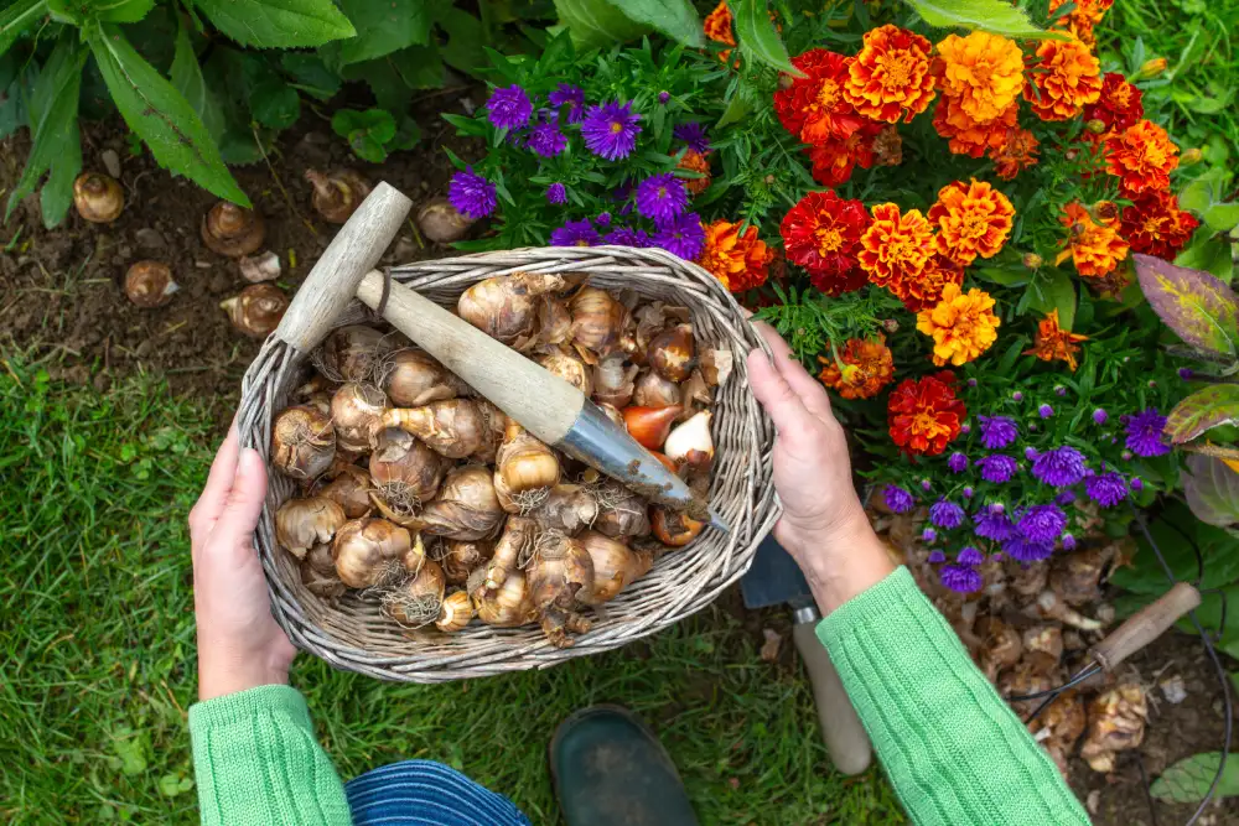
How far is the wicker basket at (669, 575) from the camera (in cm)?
75.2
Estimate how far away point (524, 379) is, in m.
0.728
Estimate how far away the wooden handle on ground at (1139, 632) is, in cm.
94.2
